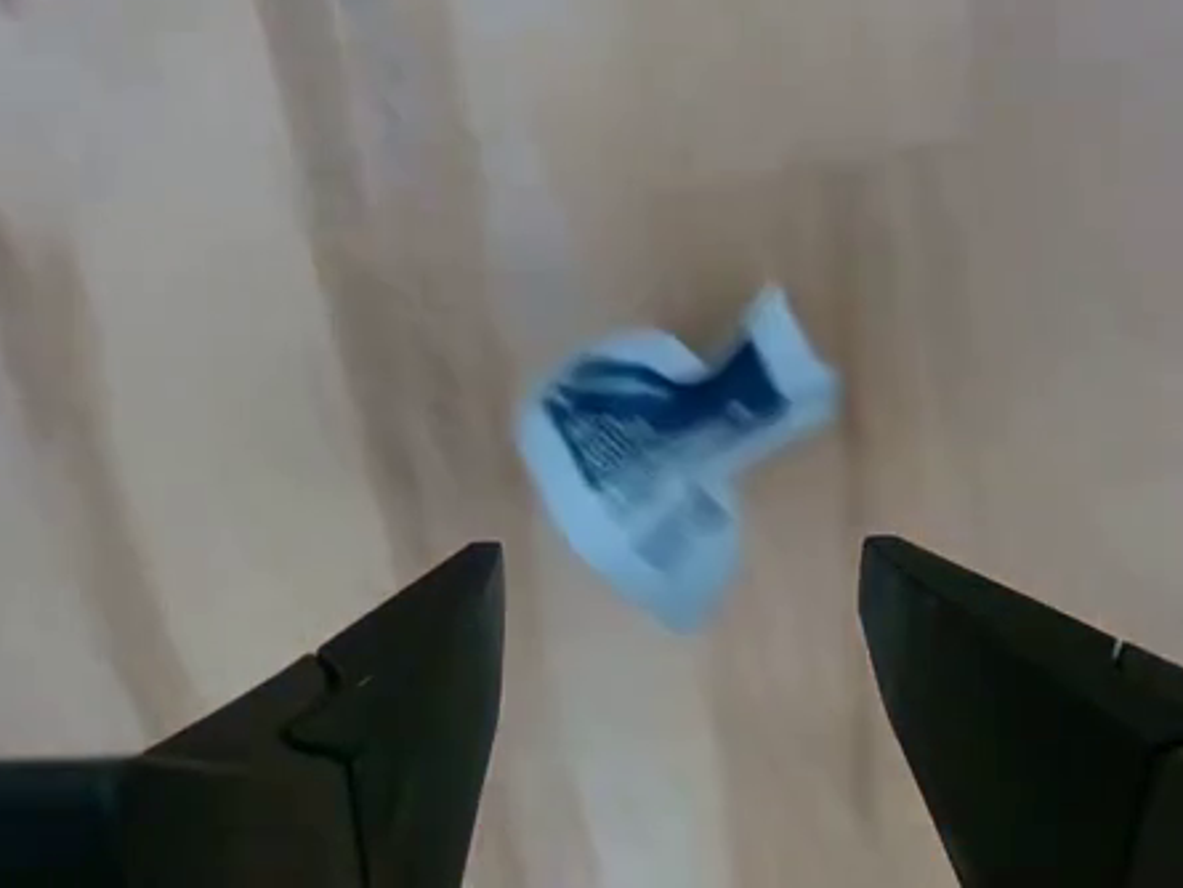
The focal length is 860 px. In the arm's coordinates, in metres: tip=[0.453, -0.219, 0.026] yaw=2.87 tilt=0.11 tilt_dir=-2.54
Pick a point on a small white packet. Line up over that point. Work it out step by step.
Small white packet: pixel (647, 426)
Where the gripper would land: (659, 519)
Gap right in the picture ≈ -0.002 m
Gap up in the picture ≈ 0.014 m
Picture right, in the arm's axes = (cos(yaw), sin(yaw)) = (cos(2.87), sin(2.87)) = (-0.963, 0.268)
Picture up, in the arm's axes = (-sin(yaw), cos(yaw)) = (-0.268, -0.963)
Move = gap right × picture right + gap up × picture up = -0.002 × (-0.963, 0.268) + 0.014 × (-0.268, -0.963) = (-0.002, -0.014) m
New position = tip + move = (0.453, -0.219) + (-0.002, -0.014) = (0.451, -0.233) m
Distance to move = √((-0.002)² + (-0.014)²) = 0.014 m
Lined up to begin with (within 0.02 m)? 0.014 < 0.02, so yes
